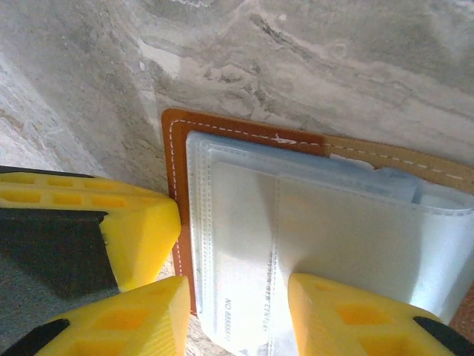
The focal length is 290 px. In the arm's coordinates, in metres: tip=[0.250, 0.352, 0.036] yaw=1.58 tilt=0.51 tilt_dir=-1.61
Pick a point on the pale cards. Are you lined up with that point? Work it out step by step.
Pale cards: at (244, 223)
Where the gripper would land: (253, 270)
Offset right in the picture ~ -0.003 m
Offset up in the picture ~ 0.019 m
Picture right, in the arm's axes = (cos(yaw), sin(yaw)) = (cos(1.58), sin(1.58)) = (-0.009, 1.000)
Picture up, in the arm's axes = (-sin(yaw), cos(yaw)) = (-1.000, -0.009)
Move = offset right * picture right + offset up * picture up = -0.003 * (-0.009, 1.000) + 0.019 * (-1.000, -0.009) = (-0.019, -0.003) m
Target = tip + move = (0.250, 0.352) + (-0.019, -0.003) = (0.231, 0.349) m
Length of the move = sqrt((-0.019)**2 + (-0.003)**2) = 0.019 m
Lined up (within 0.02 m)? 0.019 < 0.02, so yes
